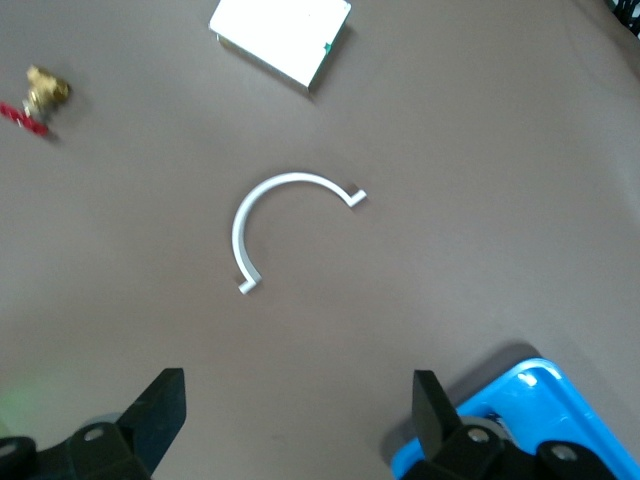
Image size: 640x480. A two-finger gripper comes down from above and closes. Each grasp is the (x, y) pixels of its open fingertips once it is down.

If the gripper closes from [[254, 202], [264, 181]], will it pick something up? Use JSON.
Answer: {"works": false, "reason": "too_narrow"}

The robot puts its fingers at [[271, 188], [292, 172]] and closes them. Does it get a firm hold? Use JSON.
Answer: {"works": false, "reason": "too_narrow"}

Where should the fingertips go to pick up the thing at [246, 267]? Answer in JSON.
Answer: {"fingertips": [[252, 182], [267, 200]]}

